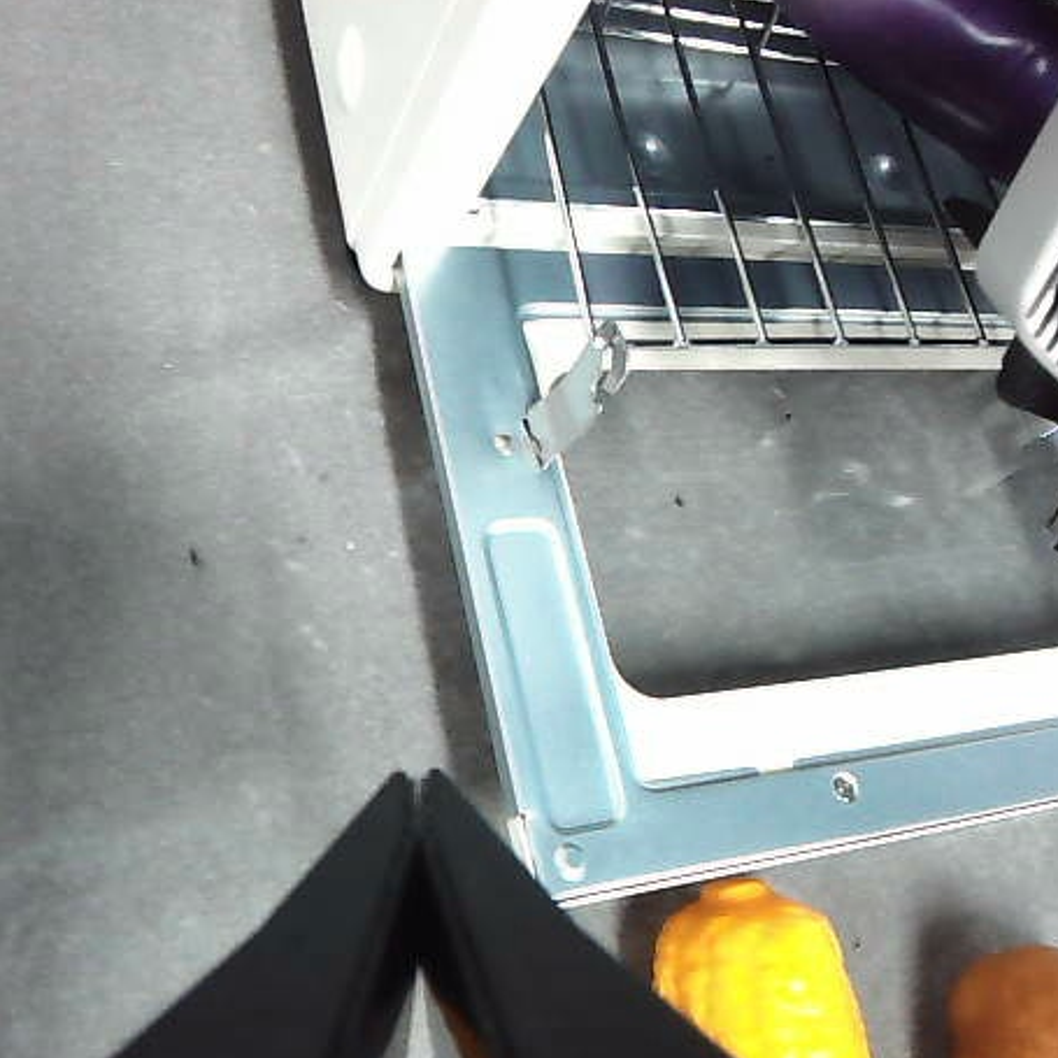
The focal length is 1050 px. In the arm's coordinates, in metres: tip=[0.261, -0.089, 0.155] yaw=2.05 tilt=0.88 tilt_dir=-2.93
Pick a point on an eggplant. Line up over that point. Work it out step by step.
Eggplant: pixel (973, 61)
Going straight down, the gripper lands at: (244, 945)
Offset right in the picture ≈ 0.118 m
Offset up in the picture ≈ 0.162 m
Picture right, in the arm's axes = (cos(yaw), sin(yaw)) = (cos(2.05), sin(2.05)) = (-0.461, 0.887)
Picture up, in the arm's axes = (-sin(yaw), cos(yaw)) = (-0.887, -0.461)
Move = offset right × picture right + offset up × picture up = 0.118 × (-0.461, 0.887) + 0.162 × (-0.887, -0.461) = (-0.198, 0.030) m
Target = tip + move = (0.261, -0.089) + (-0.198, 0.030) = (0.063, -0.059) m
Length of the move = √((-0.198)² + 0.030²) = 0.200 m
Lined up already (within 0.02 m)? 0.200 ≥ 0.02, so no
